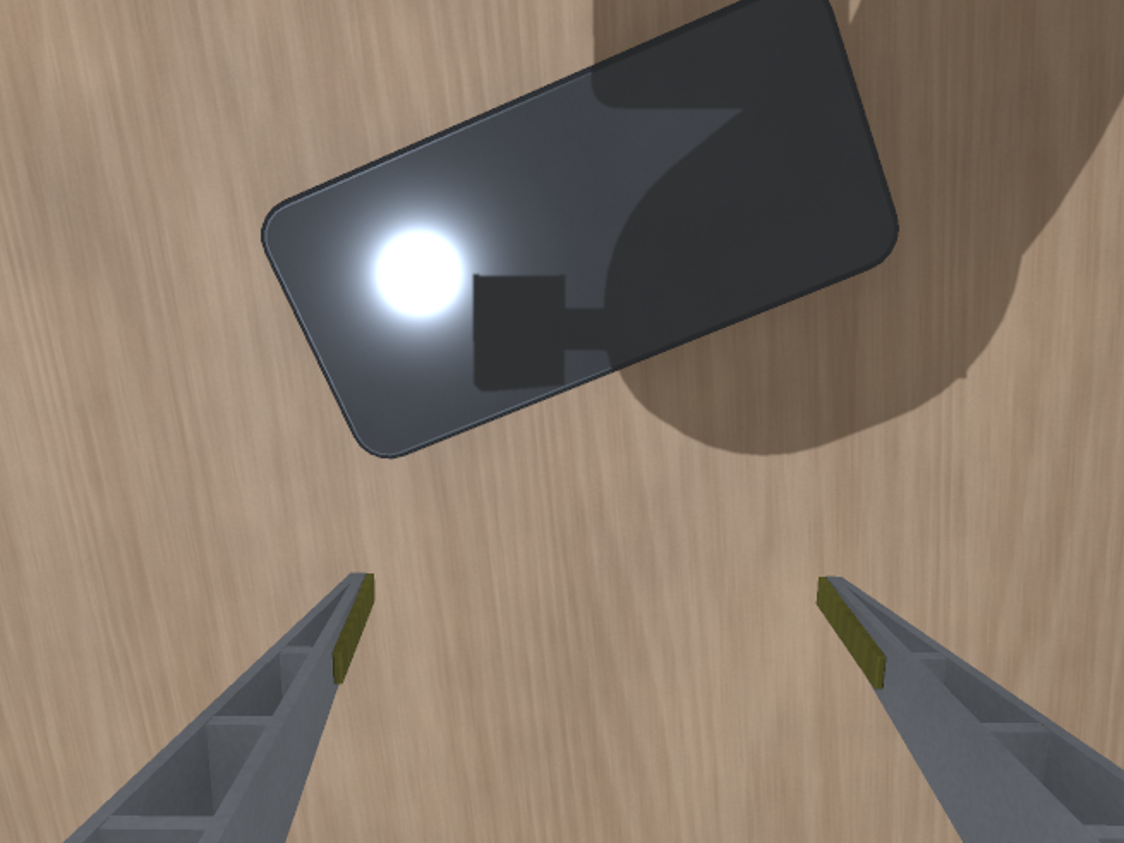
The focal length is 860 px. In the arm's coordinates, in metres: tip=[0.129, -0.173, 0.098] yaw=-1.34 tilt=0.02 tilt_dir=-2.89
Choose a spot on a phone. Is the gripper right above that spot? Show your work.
Phone: at (587, 224)
Spot straight below the gripper: (568, 406)
Gap right in the picture: about 0.004 m
Gap up in the picture: about 0.049 m
Picture right, in the arm's axes = (cos(yaw), sin(yaw)) = (cos(-1.34), sin(-1.34)) = (0.229, -0.973)
Picture up, in the arm's axes = (-sin(yaw), cos(yaw)) = (0.973, 0.229)
Move = gap right * picture right + gap up * picture up = 0.004 * (0.229, -0.973) + 0.049 * (0.973, 0.229) = (0.049, 0.007) m
Target = tip + move = (0.129, -0.173) + (0.049, 0.007) = (0.178, -0.166) m
Distance to move = sqrt(0.049^2 + 0.007^2) = 0.049 m
Lined up (within 0.02 m)? 0.049 >= 0.02, so no
